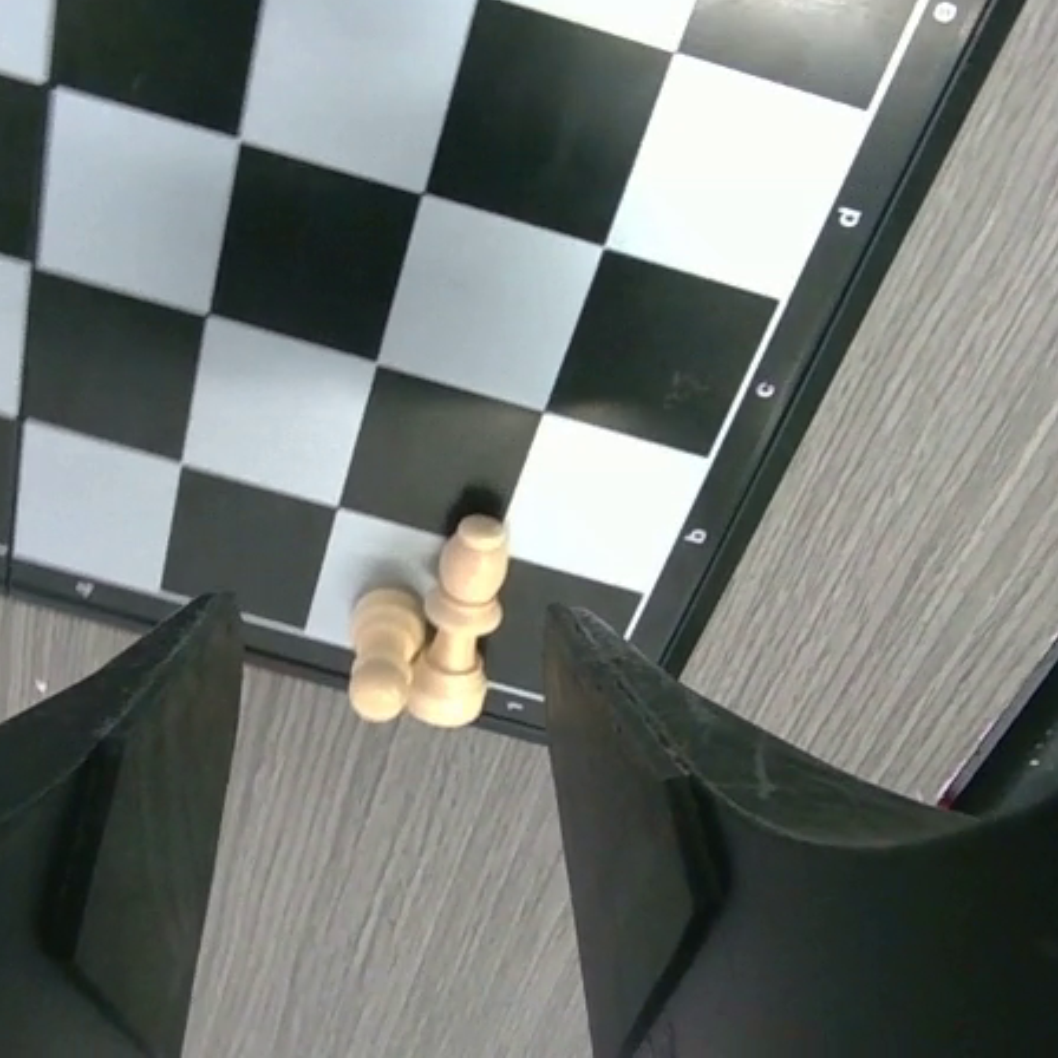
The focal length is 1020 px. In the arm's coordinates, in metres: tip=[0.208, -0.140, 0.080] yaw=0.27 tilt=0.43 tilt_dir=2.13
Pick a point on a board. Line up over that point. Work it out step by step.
Board: at (242, 244)
Spot straight below the gripper: (421, 471)
Gap right in the image ≈ -0.032 m
Gap up in the image ≈ 0.043 m
Image right, in the arm's axes = (cos(yaw), sin(yaw)) = (cos(0.27), sin(0.27)) = (0.964, 0.267)
Image up, in the arm's axes = (-sin(yaw), cos(yaw)) = (-0.267, 0.964)
Move = gap right × image right + gap up × image up = -0.032 × (0.964, 0.267) + 0.043 × (-0.267, 0.964) = (-0.042, 0.033) m
New position = tip + move = (0.208, -0.140) + (-0.042, 0.033) = (0.166, -0.107) m
Distance to move = √((-0.042)² + 0.033²) = 0.053 m
Lined up already (within 0.02 m)? 0.053 ≥ 0.02, so no
